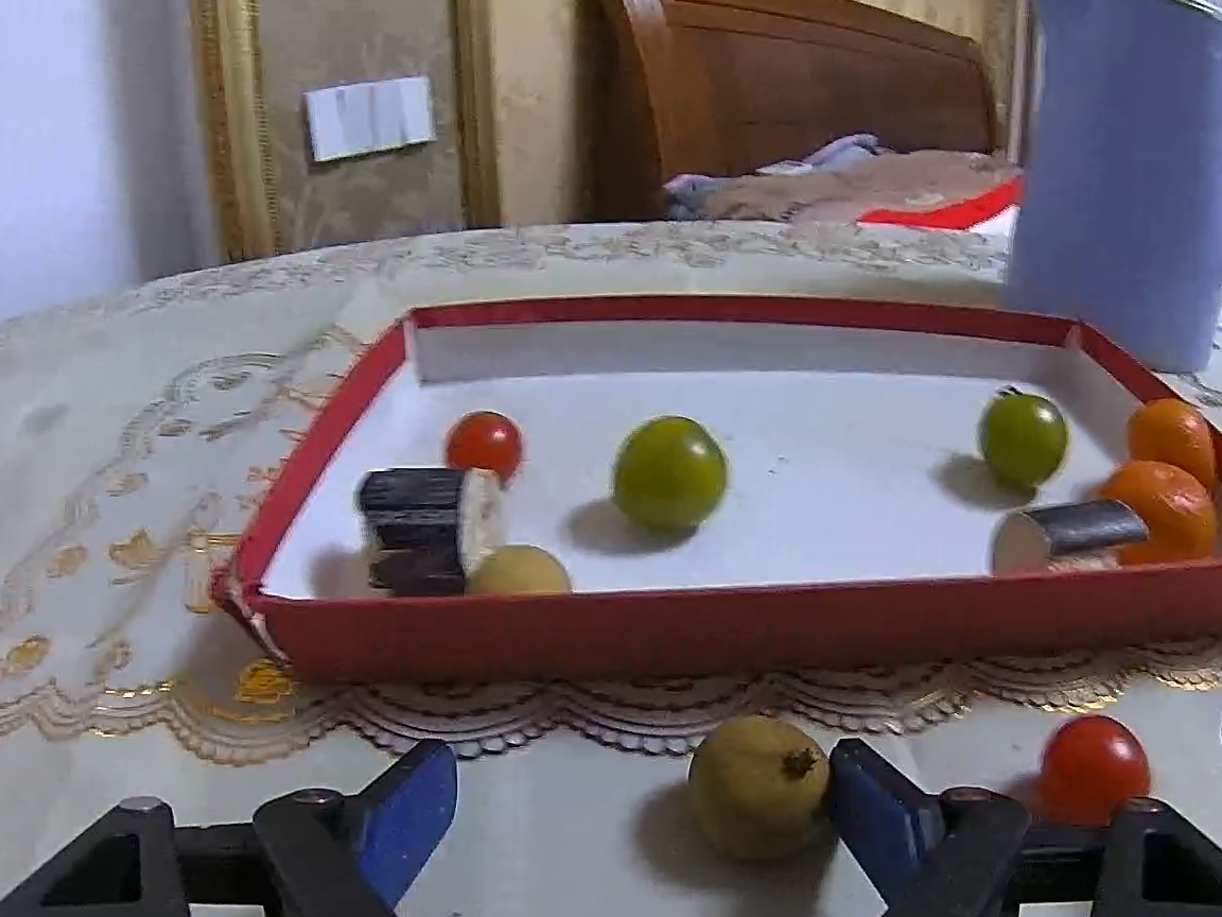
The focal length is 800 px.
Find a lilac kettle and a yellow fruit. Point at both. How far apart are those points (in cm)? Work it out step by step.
Lilac kettle: pixel (1129, 232), depth ≈ 35.8 cm
Yellow fruit: pixel (757, 774), depth ≈ 13.4 cm
Difference across the image ≈ 33.8 cm
Depth difference = 35.8 - 13.4 = 22.4 cm
Distance = √(difference across the image² + depth difference²) = √(33.8² + 22.4²) = 40.5 cm
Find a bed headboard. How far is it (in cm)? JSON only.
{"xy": [716, 69], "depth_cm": 116.1}
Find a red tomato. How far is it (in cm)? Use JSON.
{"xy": [1094, 764], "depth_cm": 14.4}
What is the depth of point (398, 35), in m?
0.792
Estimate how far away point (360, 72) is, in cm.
78.1
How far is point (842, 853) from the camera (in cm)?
15.2
